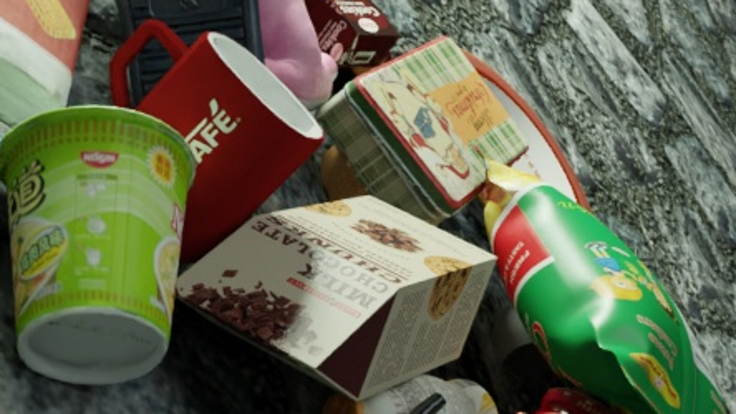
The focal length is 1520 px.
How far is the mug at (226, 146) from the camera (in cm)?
83.3
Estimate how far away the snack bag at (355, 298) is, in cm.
85.7
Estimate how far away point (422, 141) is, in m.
1.07
